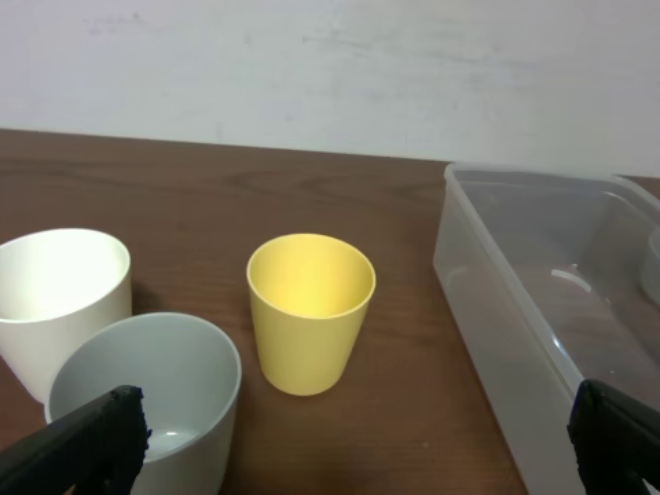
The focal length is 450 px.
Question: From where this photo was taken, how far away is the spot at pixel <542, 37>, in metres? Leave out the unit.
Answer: 0.535

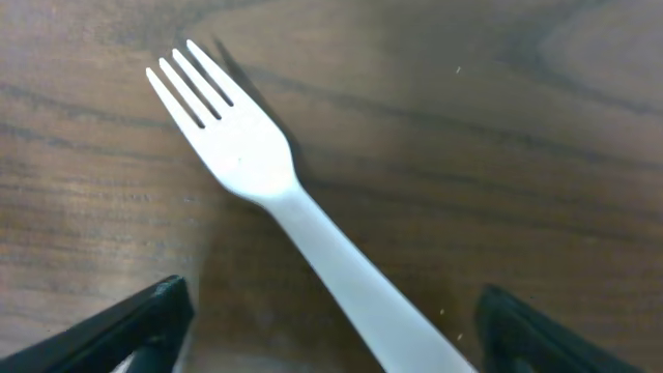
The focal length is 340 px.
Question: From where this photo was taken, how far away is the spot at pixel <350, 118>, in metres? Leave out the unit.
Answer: 0.118

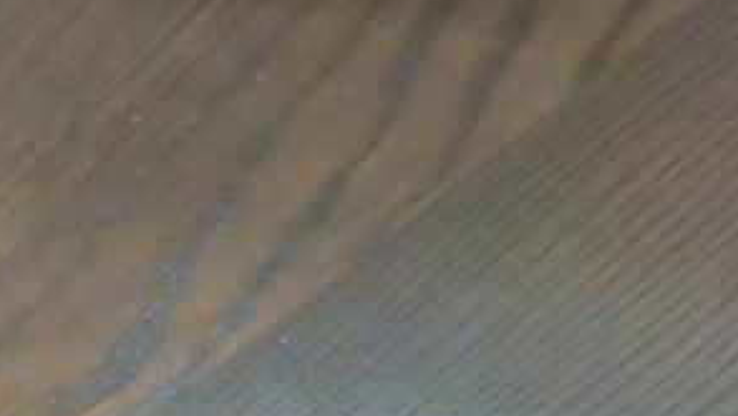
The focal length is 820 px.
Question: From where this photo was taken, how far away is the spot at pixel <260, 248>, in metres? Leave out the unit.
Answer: 0.248

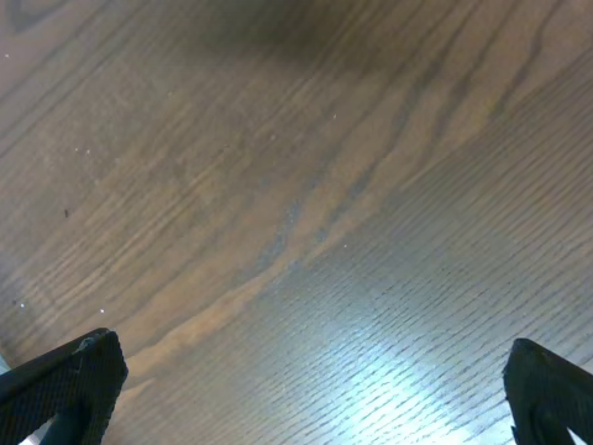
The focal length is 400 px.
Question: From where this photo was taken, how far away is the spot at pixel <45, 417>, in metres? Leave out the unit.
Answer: 0.073

